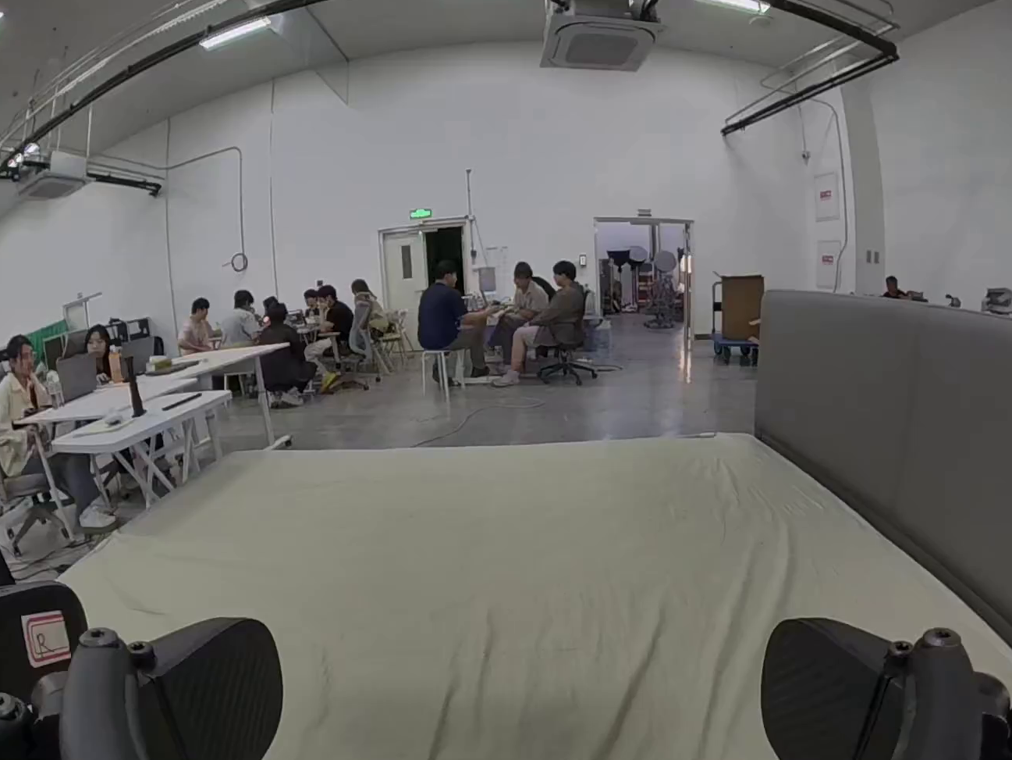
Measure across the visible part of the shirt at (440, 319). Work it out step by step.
Real span ≈ 62.9 cm
Edges: (440, 349), (442, 282)
Apparent span = √((442 - 440)² + (349 - 282)²) = 67 px
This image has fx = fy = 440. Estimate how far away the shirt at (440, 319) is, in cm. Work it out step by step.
Depth = focal length · real span / apparent span = 440 · 62.9 / 67 = 413.1 cm
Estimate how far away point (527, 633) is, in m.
0.650
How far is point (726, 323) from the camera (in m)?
5.221
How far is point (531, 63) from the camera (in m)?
5.856
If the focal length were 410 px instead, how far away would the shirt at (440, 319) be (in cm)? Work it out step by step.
Depth = focal length · real span / apparent span = 410 · 62.9 / 67 = 384.9 cm
